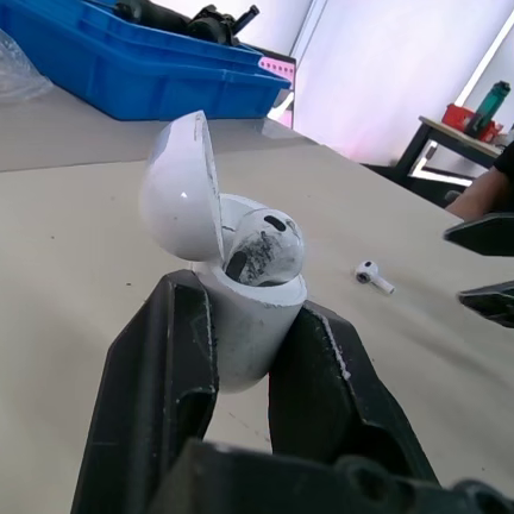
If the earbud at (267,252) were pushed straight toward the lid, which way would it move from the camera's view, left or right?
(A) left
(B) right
(A) left
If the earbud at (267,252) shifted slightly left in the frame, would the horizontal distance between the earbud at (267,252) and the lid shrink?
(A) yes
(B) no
(A) yes
